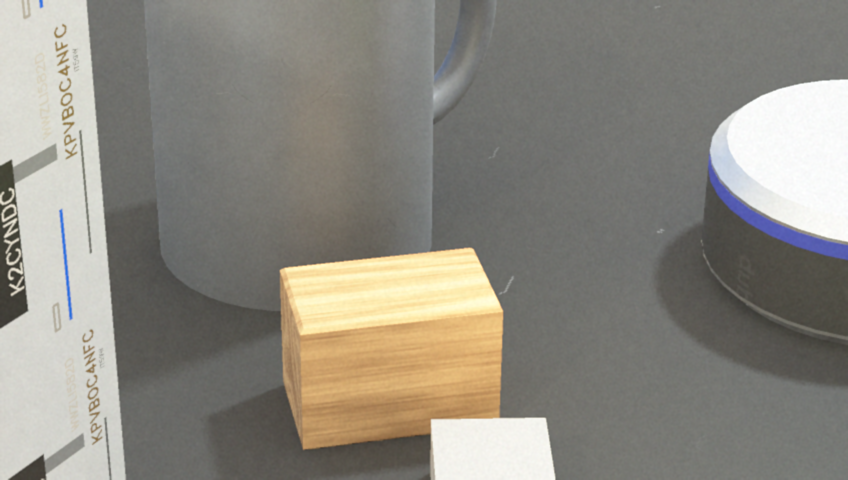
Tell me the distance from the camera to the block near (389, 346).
Estimated at 44.2 cm.

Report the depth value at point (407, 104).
Its depth is about 48.9 cm.

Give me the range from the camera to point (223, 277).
50.2 cm.

